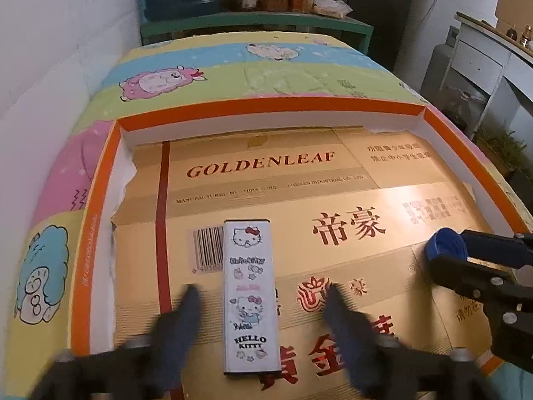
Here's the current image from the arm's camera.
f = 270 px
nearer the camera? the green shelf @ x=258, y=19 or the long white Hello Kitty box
long white Hello Kitty box
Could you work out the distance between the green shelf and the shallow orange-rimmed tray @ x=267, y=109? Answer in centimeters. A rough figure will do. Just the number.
72
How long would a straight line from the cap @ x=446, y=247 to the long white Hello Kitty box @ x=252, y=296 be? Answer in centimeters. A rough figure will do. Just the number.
13
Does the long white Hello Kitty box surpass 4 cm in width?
no
